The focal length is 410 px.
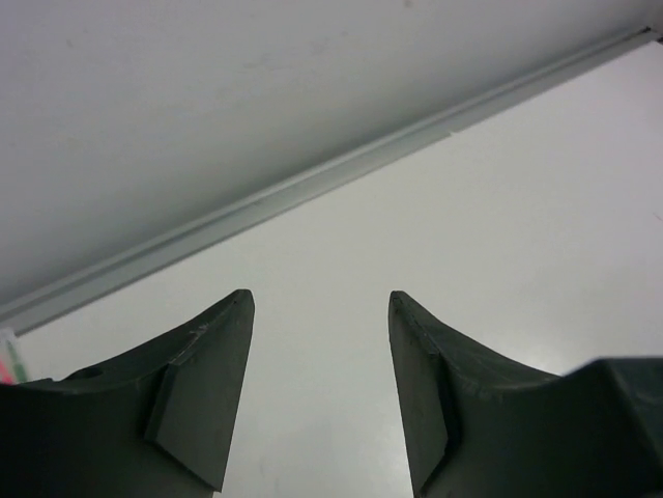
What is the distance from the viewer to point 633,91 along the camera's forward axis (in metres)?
0.53

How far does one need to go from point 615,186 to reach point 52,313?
616 millimetres

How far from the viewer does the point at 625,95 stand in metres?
0.52

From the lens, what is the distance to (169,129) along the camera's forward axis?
0.39 meters

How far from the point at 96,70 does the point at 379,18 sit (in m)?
0.27

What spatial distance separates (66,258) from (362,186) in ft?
1.08

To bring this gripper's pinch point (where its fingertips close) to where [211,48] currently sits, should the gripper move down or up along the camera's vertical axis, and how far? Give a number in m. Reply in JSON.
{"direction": "up", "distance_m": 0.195}

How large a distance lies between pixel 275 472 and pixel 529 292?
27.8 cm

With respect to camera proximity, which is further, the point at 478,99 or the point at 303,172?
the point at 478,99

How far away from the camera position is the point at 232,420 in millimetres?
124

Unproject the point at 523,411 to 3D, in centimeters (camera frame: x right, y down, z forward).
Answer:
(2.2, 1.9, 4.8)

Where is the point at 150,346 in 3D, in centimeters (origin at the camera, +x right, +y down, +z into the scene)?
(-4.2, 2.1, 9.3)

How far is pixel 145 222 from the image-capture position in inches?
17.84

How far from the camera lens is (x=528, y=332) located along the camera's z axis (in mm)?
365

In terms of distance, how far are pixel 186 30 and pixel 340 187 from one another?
8.30 inches

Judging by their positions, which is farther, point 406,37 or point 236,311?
point 406,37

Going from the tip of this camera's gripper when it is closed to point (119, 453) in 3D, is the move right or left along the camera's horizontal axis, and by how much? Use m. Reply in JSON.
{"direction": "left", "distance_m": 0.027}

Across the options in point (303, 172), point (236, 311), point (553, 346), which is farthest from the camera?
point (303, 172)

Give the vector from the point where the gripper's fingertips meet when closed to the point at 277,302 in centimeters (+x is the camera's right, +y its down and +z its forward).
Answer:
(-4.9, 2.9, 23.8)

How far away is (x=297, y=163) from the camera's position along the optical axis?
50.2 centimetres

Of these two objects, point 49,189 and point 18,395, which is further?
point 49,189

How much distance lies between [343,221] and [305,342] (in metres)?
0.14

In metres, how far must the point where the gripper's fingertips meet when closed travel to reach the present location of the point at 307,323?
0.23

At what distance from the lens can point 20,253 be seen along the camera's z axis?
0.40m

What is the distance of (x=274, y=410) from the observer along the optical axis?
33.7 centimetres

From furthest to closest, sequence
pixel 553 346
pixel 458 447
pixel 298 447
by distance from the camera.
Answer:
1. pixel 553 346
2. pixel 298 447
3. pixel 458 447

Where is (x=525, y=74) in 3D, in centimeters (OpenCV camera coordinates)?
(27.7, -26.0, 57.9)
